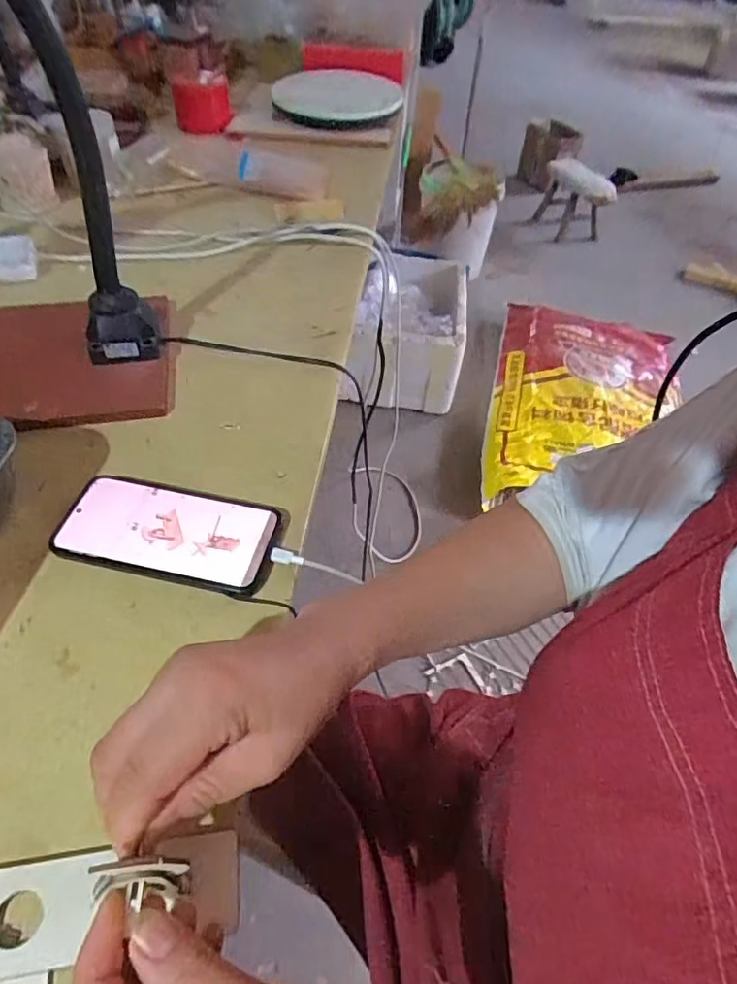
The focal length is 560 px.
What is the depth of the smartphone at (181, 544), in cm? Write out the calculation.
Edge pixels: (65, 515), (270, 561)
True span across the view ≈ 16.1 cm
Apparent span = √((270 - 65)² + (561 - 515)²) = 210 px
Depth = focal length × true span / apparent span = 560 × 16.1 / 210 = 42.9 cm
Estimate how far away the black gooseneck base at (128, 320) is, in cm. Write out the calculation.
Edge pixels: (122, 286), (122, 363)
True span across the view ≈ 7.5 cm
Apparent span = 363 - 286 = 77 px
Depth = focal length × true span / apparent span = 560 × 7.5 / 77 = 54.5 cm
